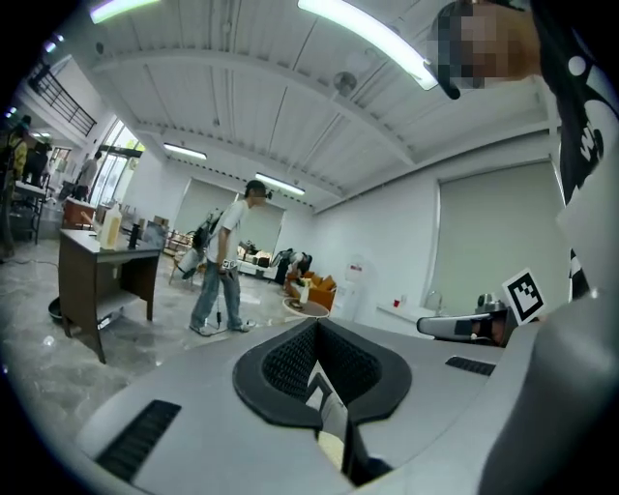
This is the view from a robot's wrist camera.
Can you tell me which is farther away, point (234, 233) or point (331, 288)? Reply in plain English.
Ranking point (234, 233) and point (331, 288) by depth, the farther comes out as point (331, 288).
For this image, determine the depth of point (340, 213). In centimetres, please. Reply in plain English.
Point (340, 213) sits 354 cm from the camera.
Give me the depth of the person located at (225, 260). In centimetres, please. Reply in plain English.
The distance between the lens and the person located at (225, 260) is 112 cm.
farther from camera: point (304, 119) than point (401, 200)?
no
